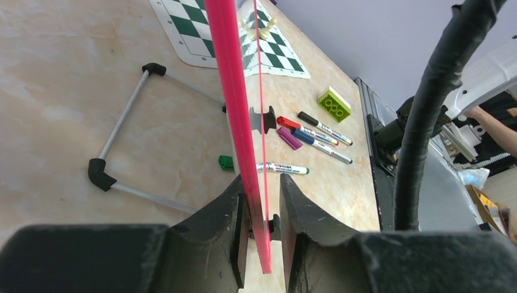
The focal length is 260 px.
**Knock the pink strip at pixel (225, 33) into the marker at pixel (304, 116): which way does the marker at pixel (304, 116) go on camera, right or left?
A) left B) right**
B)

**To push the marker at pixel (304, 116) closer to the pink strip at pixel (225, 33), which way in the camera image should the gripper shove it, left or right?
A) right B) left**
B)

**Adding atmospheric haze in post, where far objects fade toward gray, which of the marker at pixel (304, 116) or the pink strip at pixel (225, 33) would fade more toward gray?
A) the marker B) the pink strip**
A)

